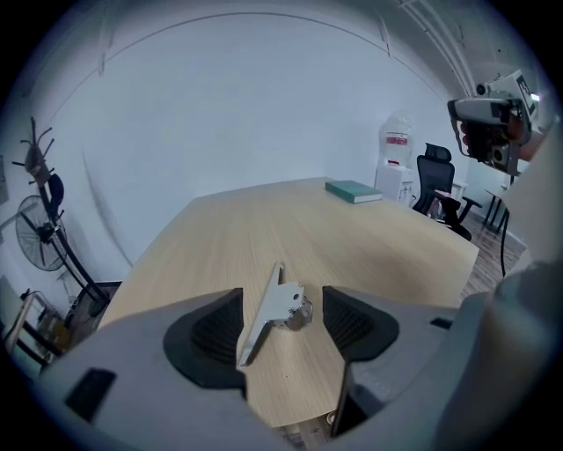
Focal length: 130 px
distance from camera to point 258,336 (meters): 0.138
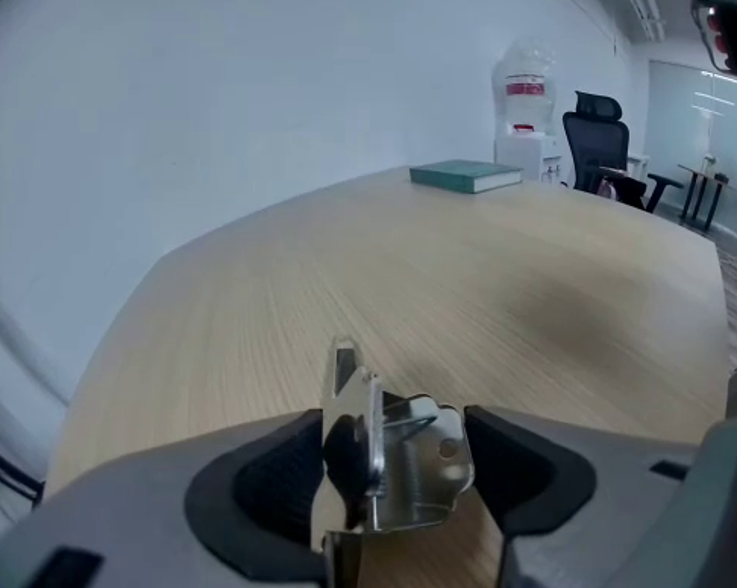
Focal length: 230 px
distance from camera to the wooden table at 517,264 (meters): 0.208
